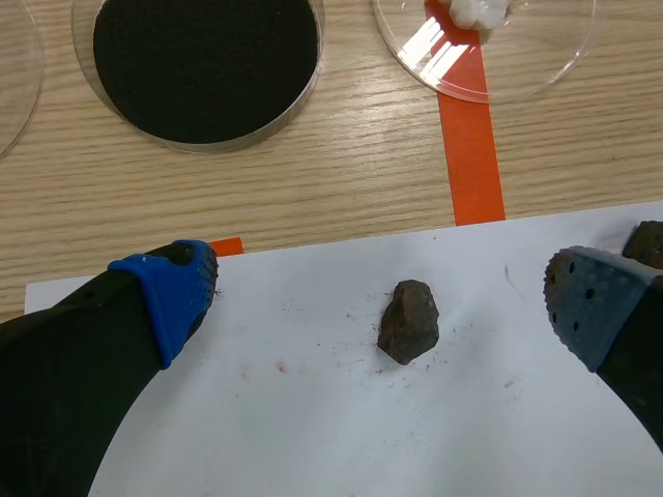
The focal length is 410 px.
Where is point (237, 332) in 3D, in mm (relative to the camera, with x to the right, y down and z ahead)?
(-37, 29, 153)

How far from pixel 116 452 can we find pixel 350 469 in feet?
0.285

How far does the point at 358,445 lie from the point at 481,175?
0.115 metres

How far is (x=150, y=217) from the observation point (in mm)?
153

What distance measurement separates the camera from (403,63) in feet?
0.527

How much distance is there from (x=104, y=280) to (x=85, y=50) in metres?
0.118

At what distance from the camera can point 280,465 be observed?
15.2 cm

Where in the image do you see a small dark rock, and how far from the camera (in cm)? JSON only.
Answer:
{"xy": [407, 322], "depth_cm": 13.5}

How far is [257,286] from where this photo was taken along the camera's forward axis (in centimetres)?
15.4

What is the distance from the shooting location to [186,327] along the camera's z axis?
0.102m

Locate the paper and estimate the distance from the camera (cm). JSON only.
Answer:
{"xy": [310, 415], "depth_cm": 15.3}

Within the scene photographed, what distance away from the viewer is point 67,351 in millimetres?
66

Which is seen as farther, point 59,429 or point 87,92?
point 87,92

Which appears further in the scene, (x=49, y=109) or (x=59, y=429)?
(x=49, y=109)

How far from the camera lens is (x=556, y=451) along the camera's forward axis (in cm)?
15.8

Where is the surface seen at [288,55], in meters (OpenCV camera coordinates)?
(-0.018, -0.076, 0.154)

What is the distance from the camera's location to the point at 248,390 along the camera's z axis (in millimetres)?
152

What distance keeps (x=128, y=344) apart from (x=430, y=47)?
0.496ft
